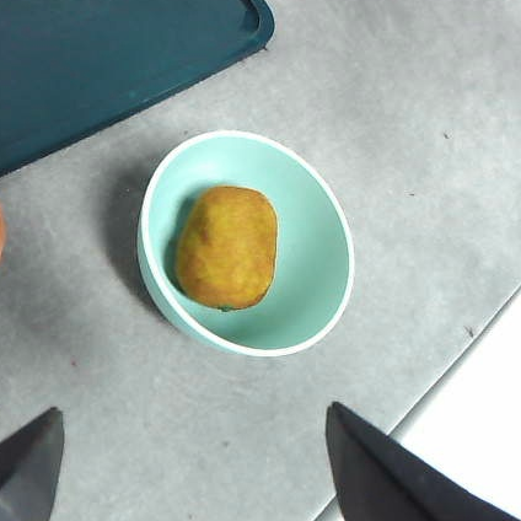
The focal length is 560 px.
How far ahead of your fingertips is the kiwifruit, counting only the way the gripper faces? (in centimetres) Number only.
16.9
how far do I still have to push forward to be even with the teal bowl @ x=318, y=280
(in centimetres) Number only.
18.9
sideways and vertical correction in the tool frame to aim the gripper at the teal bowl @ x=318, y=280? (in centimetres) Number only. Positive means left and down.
(-6.7, 3.5)
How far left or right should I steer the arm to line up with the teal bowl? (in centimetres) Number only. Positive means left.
-6.7
